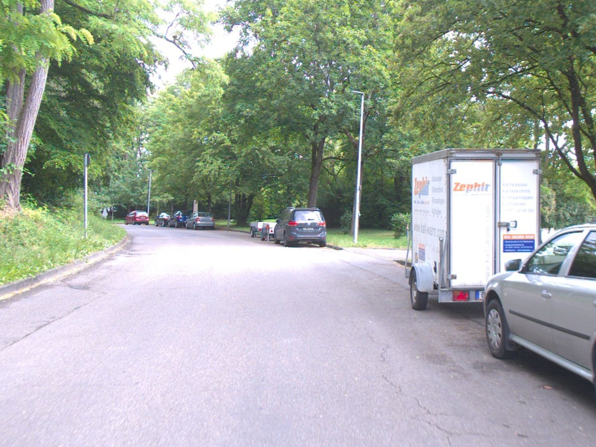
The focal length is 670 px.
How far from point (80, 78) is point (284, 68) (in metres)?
10.7

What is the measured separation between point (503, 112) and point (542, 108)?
3.24 meters

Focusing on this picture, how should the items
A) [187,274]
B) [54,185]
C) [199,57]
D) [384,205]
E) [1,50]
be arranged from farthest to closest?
[384,205]
[54,185]
[199,57]
[187,274]
[1,50]

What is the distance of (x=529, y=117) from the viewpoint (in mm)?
16616

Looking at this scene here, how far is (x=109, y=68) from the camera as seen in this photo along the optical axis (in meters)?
28.7

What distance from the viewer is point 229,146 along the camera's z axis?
54.1m

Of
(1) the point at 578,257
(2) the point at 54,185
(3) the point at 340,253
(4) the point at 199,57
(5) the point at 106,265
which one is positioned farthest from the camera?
(2) the point at 54,185

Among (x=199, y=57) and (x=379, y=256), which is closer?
(x=379, y=256)

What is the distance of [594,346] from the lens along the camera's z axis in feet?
16.6

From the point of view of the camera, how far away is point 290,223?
28252 mm

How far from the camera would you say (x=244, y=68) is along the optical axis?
37.6 m

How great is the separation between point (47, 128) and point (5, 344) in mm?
22474

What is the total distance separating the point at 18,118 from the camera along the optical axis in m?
19.1

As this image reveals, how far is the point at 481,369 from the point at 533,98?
980cm

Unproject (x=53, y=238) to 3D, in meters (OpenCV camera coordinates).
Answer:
(-5.98, 0.35, 16.79)

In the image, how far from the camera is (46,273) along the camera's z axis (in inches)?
543

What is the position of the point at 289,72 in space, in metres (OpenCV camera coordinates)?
(-0.39, -6.86, 31.80)

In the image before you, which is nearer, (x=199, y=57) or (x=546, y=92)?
(x=546, y=92)

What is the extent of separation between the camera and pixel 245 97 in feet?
133

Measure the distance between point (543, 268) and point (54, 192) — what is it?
31.2 metres

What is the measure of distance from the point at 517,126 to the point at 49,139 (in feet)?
56.1

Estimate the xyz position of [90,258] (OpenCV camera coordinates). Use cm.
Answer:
(-546, 88, 1800)

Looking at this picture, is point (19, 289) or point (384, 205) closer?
point (19, 289)
